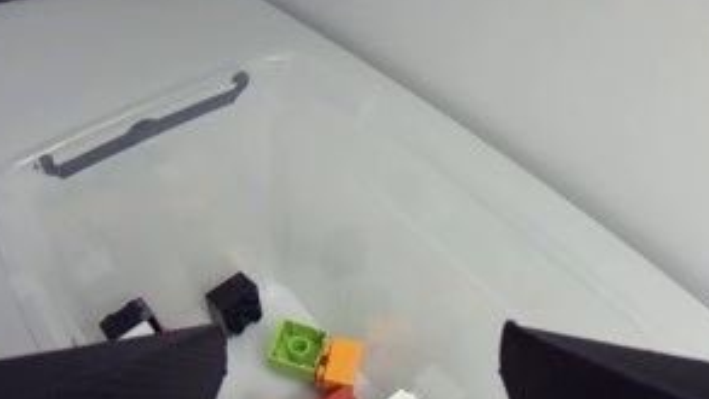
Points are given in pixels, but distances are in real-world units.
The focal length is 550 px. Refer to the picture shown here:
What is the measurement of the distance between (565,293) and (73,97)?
532 mm

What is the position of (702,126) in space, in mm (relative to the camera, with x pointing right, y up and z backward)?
(279, 58, -375)

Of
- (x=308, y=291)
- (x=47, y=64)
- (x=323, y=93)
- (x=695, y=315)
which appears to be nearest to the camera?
(x=323, y=93)

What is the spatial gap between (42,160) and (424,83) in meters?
0.440

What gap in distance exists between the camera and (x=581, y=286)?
0.683 ft

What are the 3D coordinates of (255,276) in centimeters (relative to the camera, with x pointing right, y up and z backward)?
(-7.0, -5.5, -38.3)

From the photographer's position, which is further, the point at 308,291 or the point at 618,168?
the point at 618,168

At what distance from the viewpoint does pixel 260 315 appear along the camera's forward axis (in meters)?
0.370

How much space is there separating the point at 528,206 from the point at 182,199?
0.316 metres

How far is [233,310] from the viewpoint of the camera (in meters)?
0.348

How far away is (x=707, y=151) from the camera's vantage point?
0.380 meters

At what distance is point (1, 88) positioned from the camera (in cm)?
54.6

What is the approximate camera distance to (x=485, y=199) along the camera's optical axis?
0.771 ft

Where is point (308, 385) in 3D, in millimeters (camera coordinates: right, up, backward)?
(-31, -122, -347)

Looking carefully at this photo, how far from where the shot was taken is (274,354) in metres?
0.343

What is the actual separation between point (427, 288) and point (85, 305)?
195mm

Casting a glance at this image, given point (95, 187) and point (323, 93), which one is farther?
point (323, 93)

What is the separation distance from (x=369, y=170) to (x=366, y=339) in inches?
4.66

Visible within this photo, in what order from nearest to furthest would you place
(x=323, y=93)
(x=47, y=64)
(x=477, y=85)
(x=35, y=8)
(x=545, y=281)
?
(x=545, y=281), (x=323, y=93), (x=477, y=85), (x=47, y=64), (x=35, y=8)

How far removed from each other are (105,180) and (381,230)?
147mm

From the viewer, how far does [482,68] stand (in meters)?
0.524

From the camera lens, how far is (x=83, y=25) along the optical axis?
0.652m
